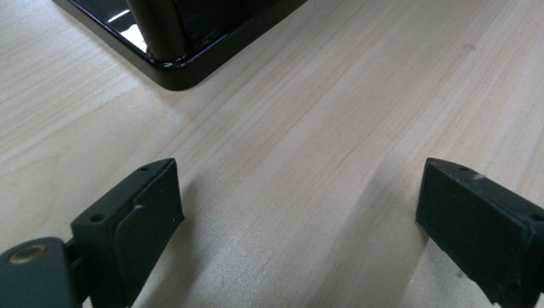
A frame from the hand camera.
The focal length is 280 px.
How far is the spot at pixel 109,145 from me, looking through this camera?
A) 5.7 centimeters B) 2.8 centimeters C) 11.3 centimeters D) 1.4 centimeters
C) 11.3 centimeters
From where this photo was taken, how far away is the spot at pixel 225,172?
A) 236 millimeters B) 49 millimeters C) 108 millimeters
C) 108 millimeters
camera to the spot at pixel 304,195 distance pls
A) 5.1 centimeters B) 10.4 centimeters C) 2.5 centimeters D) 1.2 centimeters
B) 10.4 centimeters
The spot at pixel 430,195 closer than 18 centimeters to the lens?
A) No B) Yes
B) Yes
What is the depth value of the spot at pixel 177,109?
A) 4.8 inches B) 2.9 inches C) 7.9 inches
A) 4.8 inches
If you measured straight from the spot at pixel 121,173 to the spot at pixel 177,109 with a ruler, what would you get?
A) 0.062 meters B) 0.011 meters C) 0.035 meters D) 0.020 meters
C) 0.035 meters
